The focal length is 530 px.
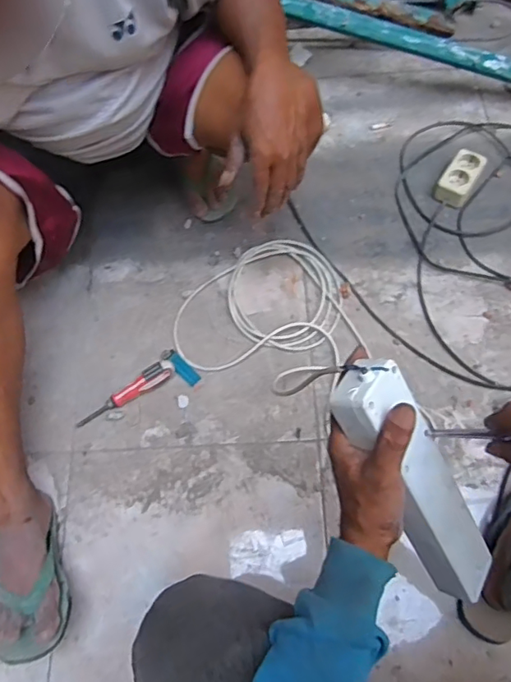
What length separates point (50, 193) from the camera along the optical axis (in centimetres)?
78.0

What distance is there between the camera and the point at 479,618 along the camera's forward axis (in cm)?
71.0

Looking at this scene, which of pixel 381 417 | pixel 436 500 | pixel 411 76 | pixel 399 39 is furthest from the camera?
pixel 411 76

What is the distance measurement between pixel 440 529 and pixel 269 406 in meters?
0.43

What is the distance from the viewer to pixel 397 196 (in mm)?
1006

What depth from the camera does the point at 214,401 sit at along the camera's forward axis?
872mm

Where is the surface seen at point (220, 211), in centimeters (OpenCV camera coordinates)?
(-6.7, -25.0, 101.6)

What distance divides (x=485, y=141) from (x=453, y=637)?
88.7 cm

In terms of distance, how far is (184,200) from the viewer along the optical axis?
100.5 cm

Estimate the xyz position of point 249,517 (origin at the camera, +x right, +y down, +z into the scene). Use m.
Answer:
(-0.009, 0.267, 0.799)

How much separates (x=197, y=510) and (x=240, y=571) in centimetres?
10.8

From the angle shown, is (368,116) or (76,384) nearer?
(76,384)

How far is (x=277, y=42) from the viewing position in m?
0.66

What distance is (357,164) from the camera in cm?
104.1

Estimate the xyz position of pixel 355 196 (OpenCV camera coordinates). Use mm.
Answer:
(193, -279, 1016)

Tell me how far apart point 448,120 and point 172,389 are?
784 millimetres

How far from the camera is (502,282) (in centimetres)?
93.3

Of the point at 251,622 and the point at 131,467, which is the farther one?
the point at 131,467

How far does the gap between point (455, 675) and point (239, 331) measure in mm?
589

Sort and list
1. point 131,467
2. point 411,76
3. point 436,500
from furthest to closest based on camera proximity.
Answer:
point 411,76 > point 131,467 > point 436,500

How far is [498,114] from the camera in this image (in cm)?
107.4

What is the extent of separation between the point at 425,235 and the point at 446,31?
530mm

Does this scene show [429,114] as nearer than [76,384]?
No
